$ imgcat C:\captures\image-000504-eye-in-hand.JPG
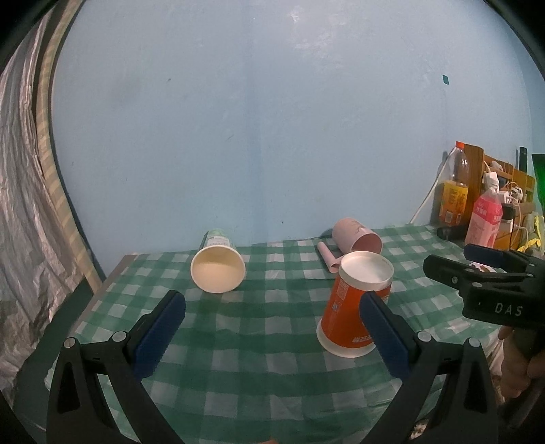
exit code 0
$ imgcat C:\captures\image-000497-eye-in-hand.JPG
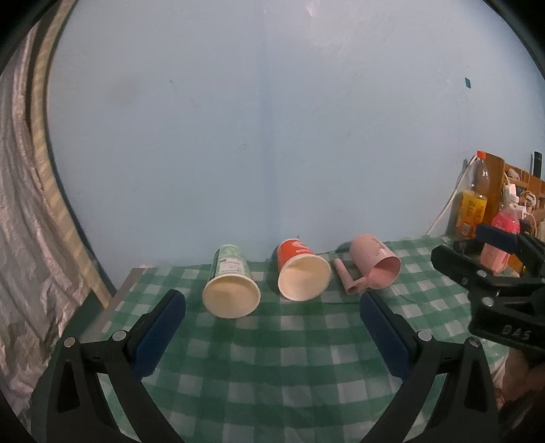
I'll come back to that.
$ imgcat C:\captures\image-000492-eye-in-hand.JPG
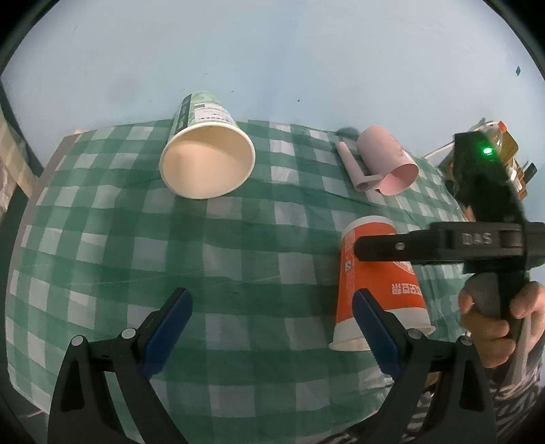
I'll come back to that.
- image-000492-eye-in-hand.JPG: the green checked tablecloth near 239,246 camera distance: 0.188 metres
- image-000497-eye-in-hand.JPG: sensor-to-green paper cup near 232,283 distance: 0.350 metres
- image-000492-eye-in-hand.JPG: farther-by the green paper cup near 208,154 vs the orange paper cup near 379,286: 0.079 metres
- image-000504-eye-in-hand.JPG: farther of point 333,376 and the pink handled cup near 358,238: the pink handled cup near 358,238
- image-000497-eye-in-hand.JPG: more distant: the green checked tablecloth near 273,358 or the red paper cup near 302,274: the red paper cup
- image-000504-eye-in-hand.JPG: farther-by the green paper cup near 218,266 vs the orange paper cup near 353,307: 0.171 metres
